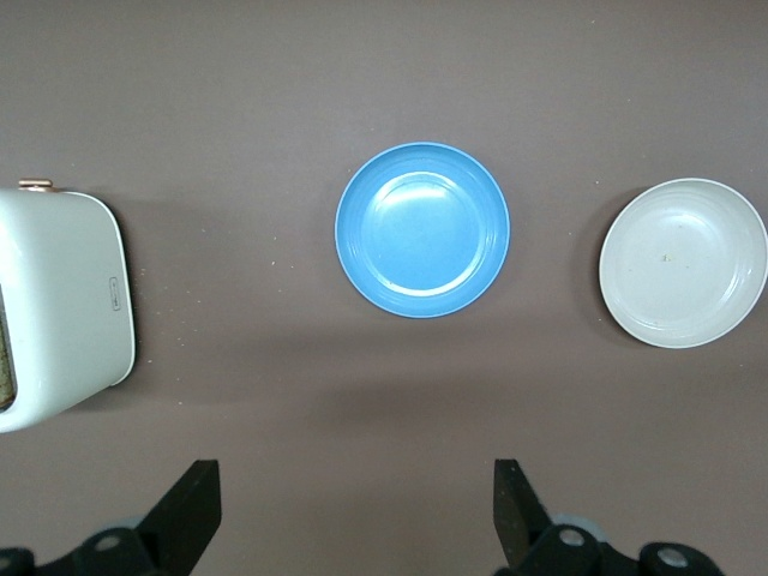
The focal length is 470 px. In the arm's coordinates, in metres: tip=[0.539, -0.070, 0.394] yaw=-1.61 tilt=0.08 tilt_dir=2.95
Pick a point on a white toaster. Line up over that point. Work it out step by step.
White toaster: at (67, 348)
Where the gripper would land: (383, 289)
Error right in the picture ≈ -0.299 m
Error up in the picture ≈ -0.033 m
Picture right, in the arm's axes = (cos(yaw), sin(yaw)) = (cos(-1.61), sin(-1.61)) = (-0.039, -0.999)
Picture up, in the arm's axes = (-sin(yaw), cos(yaw)) = (0.999, -0.039)
Move = error right · picture right + error up · picture up = -0.299 · (-0.039, -0.999) + (-0.033) · (0.999, -0.039) = (-0.021, 0.300) m
New position = tip + move = (0.539, -0.070) + (-0.021, 0.300) = (0.518, 0.230) m
Length of the move = √((-0.021)² + 0.300²) = 0.301 m
Lined up before moving (within 0.02 m)? 0.301 ≥ 0.02, so no
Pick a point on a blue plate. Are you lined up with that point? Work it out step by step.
Blue plate: at (423, 216)
Where the gripper would land: (383, 289)
Error right in the picture ≈ 0.048 m
Error up in the picture ≈ 0.084 m
Picture right, in the arm's axes = (cos(yaw), sin(yaw)) = (cos(-1.61), sin(-1.61)) = (-0.039, -0.999)
Picture up, in the arm's axes = (-sin(yaw), cos(yaw)) = (0.999, -0.039)
Move = error right · picture right + error up · picture up = 0.048 · (-0.039, -0.999) + 0.084 · (0.999, -0.039) = (0.082, -0.051) m
New position = tip + move = (0.539, -0.070) + (0.082, -0.051) = (0.621, -0.121) m
Length of the move = √(0.082² + (-0.051)²) = 0.097 m
Lined up (within 0.02 m)? 0.097 ≥ 0.02, so no
